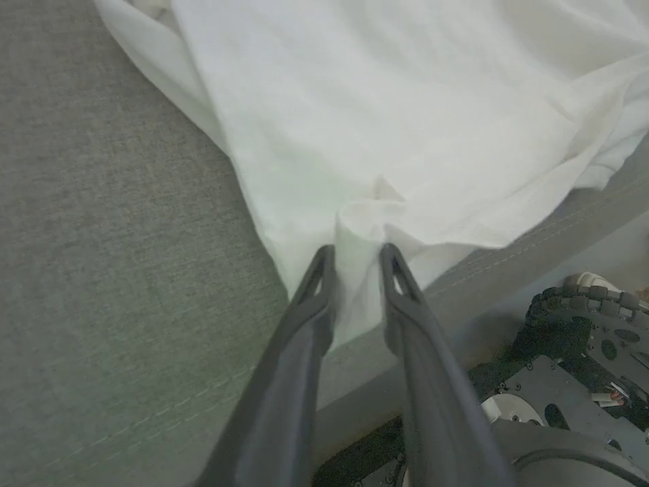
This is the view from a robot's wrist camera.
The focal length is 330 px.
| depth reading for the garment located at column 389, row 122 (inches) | 6.2 |
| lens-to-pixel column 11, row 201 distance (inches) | 4.4 |
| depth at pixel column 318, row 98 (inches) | 5.8 |
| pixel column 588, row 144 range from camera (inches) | 6.9 |
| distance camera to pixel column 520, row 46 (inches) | 7.7 |
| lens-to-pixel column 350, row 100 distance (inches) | 6.0 |
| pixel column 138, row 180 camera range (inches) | 4.9 |
